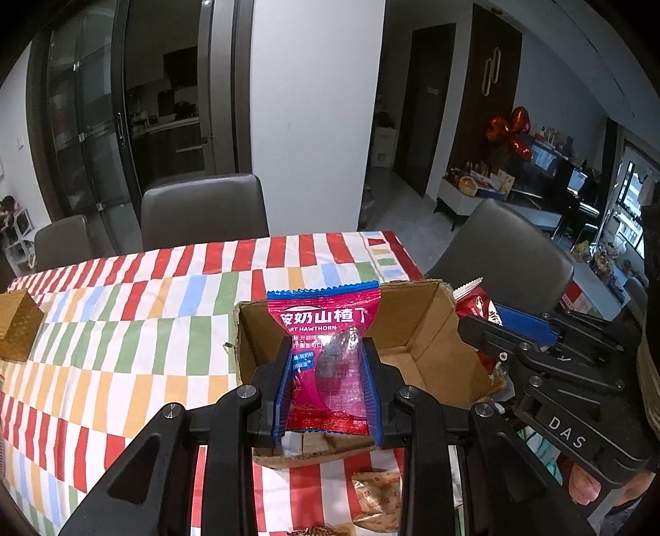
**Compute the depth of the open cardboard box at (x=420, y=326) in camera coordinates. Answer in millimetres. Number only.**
331

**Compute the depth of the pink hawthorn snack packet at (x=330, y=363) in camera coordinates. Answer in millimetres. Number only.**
103

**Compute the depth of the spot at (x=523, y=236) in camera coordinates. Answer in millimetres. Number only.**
528

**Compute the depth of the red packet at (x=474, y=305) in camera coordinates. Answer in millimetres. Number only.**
134

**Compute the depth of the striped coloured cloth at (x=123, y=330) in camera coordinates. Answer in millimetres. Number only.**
353

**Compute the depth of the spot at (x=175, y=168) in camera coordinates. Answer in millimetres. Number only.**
2634

